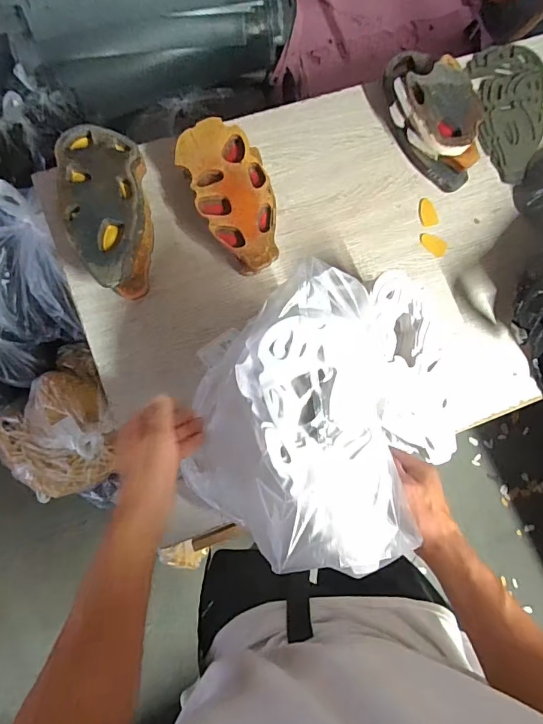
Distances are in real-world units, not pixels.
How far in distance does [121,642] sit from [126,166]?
0.55 meters

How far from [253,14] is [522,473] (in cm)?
159.9

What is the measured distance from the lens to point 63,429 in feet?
3.12

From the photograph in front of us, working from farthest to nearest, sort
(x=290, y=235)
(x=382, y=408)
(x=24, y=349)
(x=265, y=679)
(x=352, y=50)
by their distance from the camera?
(x=352, y=50), (x=24, y=349), (x=290, y=235), (x=382, y=408), (x=265, y=679)

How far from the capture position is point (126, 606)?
15.20 inches

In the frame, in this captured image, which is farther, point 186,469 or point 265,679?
point 186,469

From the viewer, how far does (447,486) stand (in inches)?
60.65

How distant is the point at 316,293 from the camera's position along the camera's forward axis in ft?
1.43

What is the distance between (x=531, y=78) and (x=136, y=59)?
2.998 feet

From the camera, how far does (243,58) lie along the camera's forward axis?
1.23 meters

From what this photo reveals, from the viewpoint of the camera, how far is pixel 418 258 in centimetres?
70.7

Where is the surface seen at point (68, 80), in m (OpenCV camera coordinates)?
(-0.523, -0.727, 1.128)

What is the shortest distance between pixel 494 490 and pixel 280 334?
1343mm

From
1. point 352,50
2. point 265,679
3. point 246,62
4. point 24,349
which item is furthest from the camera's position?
point 352,50

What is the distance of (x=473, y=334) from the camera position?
2.327 feet

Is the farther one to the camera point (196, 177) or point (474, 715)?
point (196, 177)

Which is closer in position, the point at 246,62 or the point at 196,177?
the point at 196,177

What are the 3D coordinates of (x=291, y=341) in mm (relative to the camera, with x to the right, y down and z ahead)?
(20, -20, 429)

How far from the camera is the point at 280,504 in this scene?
39.7cm

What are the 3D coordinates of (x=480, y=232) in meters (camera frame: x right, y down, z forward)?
(0.347, -0.215, 0.725)

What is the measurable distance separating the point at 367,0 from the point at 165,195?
1.20 meters

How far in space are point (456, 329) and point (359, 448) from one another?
1.207 ft

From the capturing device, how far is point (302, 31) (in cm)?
128.2
